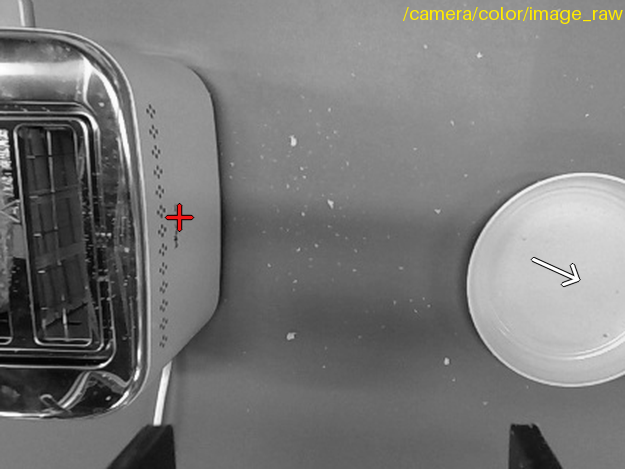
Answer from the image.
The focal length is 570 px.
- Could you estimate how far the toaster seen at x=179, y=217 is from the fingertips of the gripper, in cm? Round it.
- 29 cm
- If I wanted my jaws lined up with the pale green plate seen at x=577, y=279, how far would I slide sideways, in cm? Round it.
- right 19 cm
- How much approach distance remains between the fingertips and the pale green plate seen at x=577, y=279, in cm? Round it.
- 36 cm
